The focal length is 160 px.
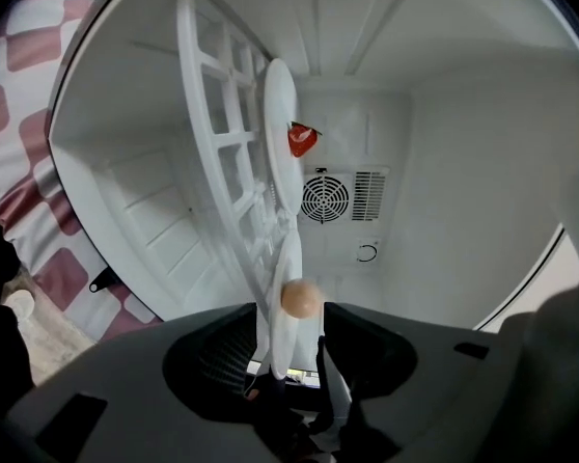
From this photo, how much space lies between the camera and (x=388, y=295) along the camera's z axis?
0.839ft

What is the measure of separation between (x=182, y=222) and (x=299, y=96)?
0.28 m

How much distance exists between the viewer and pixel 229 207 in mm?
67

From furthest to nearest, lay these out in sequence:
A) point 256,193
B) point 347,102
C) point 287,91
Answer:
point 347,102 > point 287,91 > point 256,193

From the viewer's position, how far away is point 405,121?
0.524ft

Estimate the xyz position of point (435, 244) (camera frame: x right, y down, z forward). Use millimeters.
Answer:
(173, 16, 145)

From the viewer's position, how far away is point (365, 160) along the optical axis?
20.4 cm

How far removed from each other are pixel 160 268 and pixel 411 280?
39.6 cm

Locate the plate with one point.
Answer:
(278, 123)

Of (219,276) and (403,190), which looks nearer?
(403,190)

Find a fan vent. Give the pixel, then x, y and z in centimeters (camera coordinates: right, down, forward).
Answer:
(325,197), at (5.6, -5.3, 24.0)

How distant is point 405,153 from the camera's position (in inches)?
7.21

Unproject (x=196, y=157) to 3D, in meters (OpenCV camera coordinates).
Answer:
(-0.176, -0.140, 0.255)

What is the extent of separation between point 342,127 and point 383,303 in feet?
1.01

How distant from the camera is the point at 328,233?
287mm

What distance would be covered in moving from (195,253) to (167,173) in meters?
0.16

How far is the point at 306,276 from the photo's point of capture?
0.33 metres

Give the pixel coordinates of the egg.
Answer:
[301,299]

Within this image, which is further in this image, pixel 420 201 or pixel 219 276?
pixel 219 276

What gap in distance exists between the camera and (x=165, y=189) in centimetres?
21.6

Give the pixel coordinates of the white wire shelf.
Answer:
[222,143]
